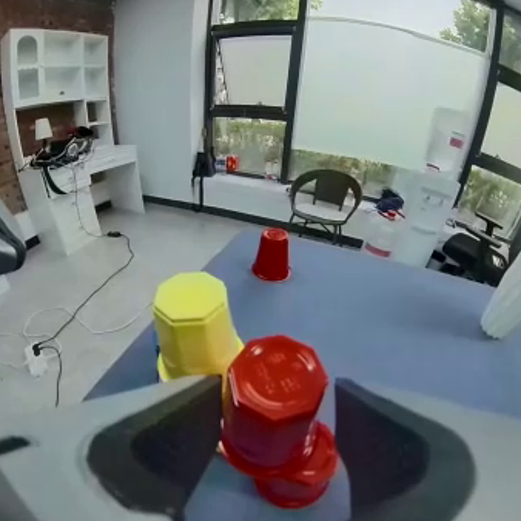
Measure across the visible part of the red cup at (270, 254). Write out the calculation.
Physical span ~ 9.2 cm
Edges: (270, 228), (270, 281)
Span in the image = 281 - 228 = 53 px
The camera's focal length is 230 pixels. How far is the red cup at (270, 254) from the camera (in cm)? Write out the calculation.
Distance = focal length * physical span / span in the image = 230 * 9.2 / 53 = 39.9 cm
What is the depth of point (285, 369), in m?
0.100
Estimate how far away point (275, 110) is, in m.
1.984
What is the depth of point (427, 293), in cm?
42.3
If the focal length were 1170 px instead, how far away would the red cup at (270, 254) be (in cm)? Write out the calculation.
Distance = focal length * physical span / span in the image = 1170 * 9.2 / 53 = 203.1 cm
